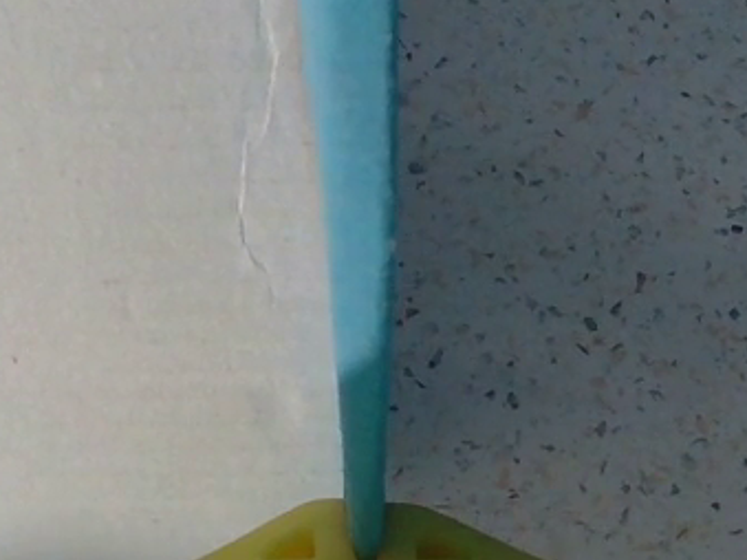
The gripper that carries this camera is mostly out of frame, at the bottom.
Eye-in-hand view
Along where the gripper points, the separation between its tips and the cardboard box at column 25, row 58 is 2.3 cm.
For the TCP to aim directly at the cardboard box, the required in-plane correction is 3.7 cm to the left and 4.8 cm up.
